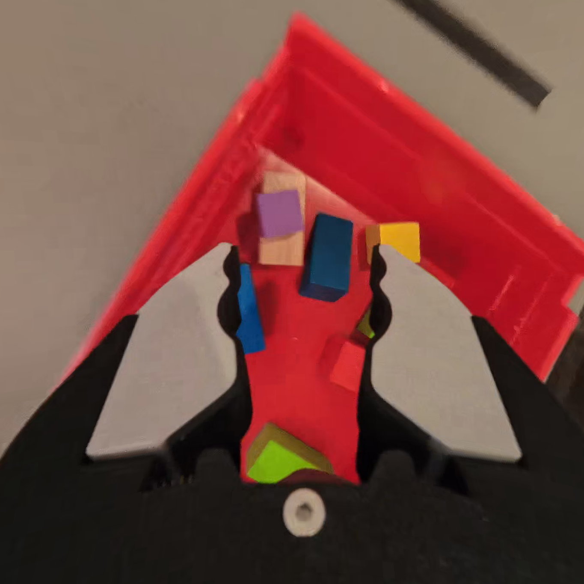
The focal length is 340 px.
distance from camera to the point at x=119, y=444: 6.4 centimetres.
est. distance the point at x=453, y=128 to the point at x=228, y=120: 20.7 centimetres.
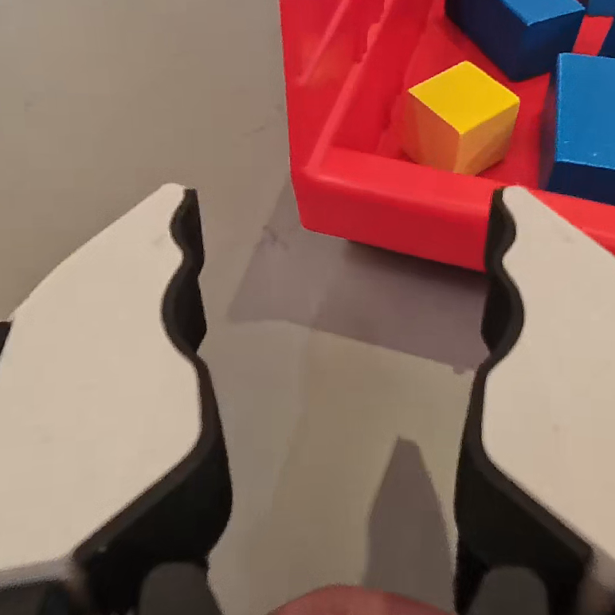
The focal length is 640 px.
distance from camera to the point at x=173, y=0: 31.6 centimetres.
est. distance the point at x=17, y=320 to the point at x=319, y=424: 11.8 centimetres.
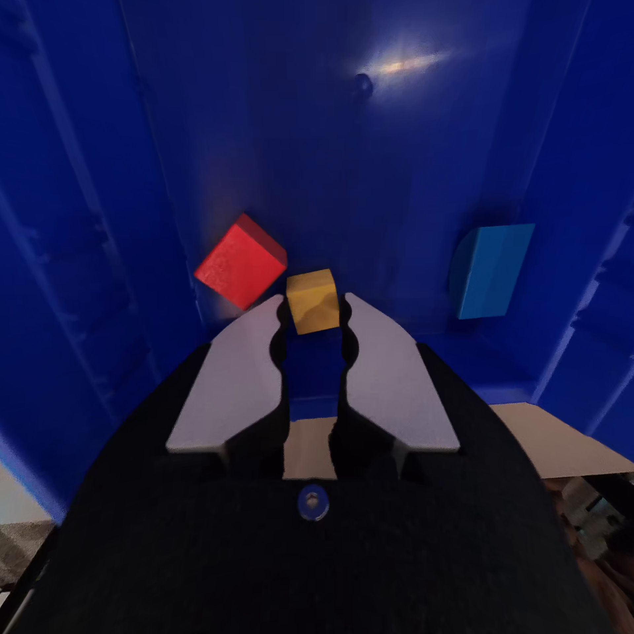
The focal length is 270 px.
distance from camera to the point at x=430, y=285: 16.5 centimetres.
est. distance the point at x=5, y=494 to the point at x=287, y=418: 31.8 centimetres.
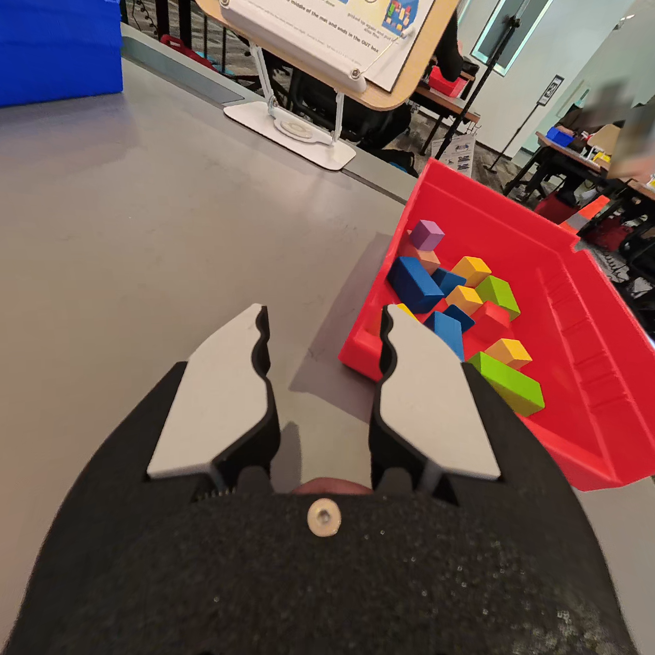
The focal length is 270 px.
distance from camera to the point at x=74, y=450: 14.0 centimetres.
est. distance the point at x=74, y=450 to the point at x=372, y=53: 51.9 centimetres.
